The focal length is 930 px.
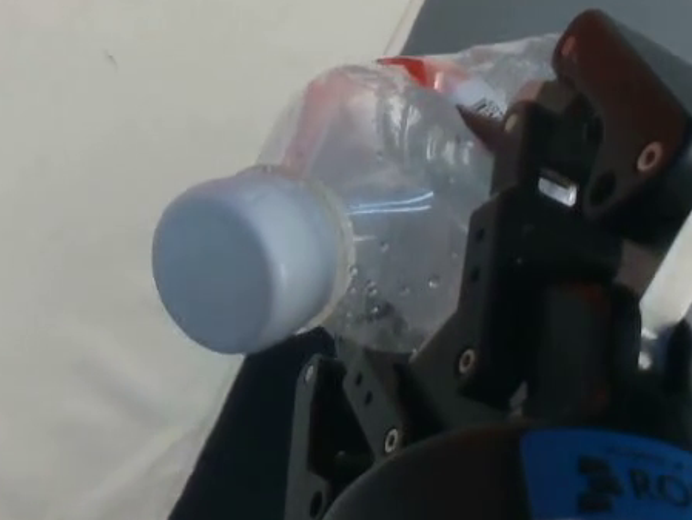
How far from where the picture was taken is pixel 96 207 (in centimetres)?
66.2

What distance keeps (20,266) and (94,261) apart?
0.206 feet

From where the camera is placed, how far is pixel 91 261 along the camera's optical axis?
69.8 cm

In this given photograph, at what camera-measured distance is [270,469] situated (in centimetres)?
124.0

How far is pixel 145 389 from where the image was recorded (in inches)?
34.32

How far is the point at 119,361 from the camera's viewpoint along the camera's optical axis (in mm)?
811

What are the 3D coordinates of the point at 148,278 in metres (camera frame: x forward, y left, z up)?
(0.759, 0.160, -0.015)

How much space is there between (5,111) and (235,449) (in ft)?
2.116

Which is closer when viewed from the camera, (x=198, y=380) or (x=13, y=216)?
(x=13, y=216)

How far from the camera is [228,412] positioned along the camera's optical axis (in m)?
1.033

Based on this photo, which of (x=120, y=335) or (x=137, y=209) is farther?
(x=120, y=335)

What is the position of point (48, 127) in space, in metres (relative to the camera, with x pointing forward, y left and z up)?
(0.586, 0.184, 0.082)

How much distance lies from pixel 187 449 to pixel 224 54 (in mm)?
514

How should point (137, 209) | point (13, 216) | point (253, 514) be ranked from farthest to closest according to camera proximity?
point (253, 514) → point (137, 209) → point (13, 216)

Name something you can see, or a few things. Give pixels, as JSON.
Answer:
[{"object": "pale cap", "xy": [245, 258]}, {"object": "bottle", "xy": [381, 224]}]

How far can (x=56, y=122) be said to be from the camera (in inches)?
23.10

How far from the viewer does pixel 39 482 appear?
852mm

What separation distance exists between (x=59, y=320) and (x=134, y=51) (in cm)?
23.3
